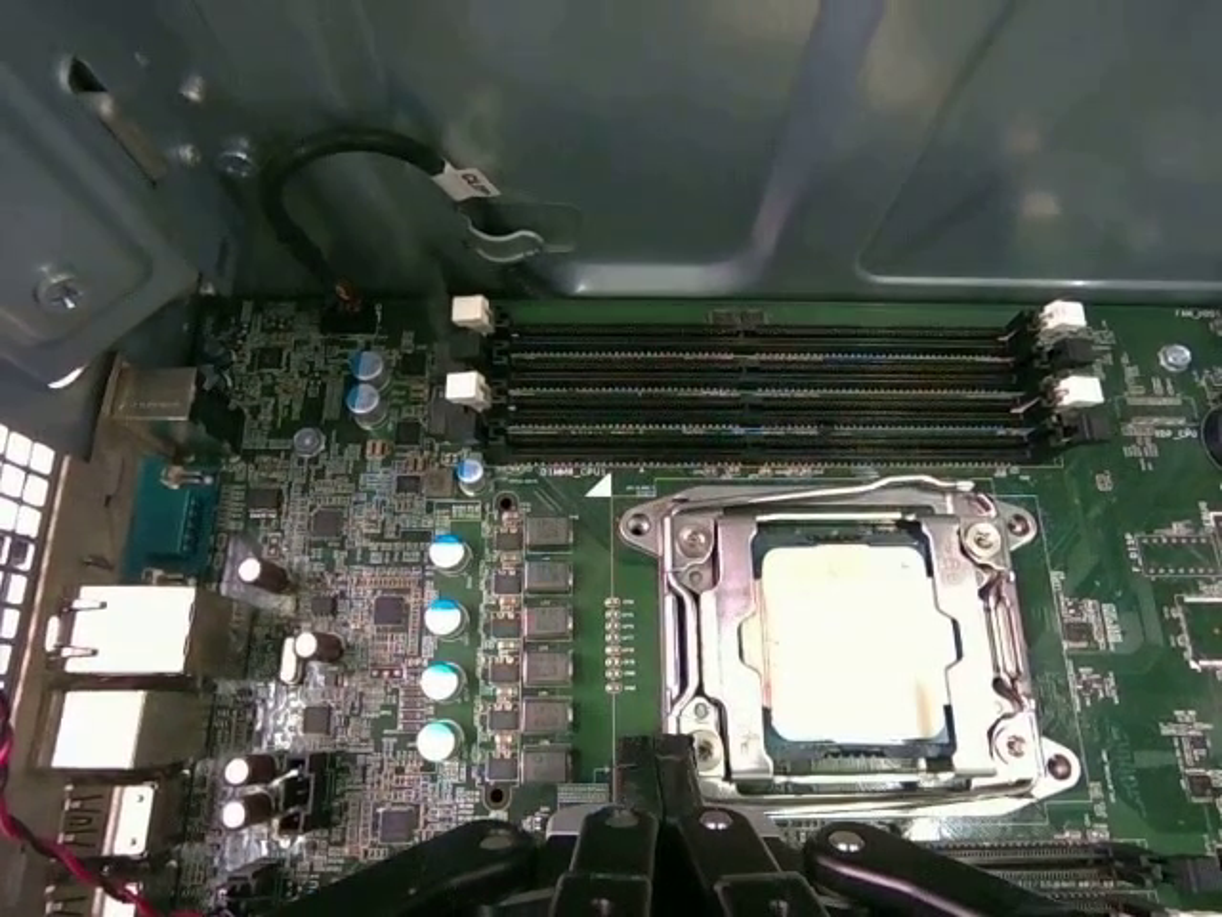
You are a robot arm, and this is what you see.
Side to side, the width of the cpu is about 4.4 centimetres.
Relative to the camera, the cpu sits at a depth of 17.1 centimetres.
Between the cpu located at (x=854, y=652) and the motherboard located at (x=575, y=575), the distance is 6.7 centimetres.
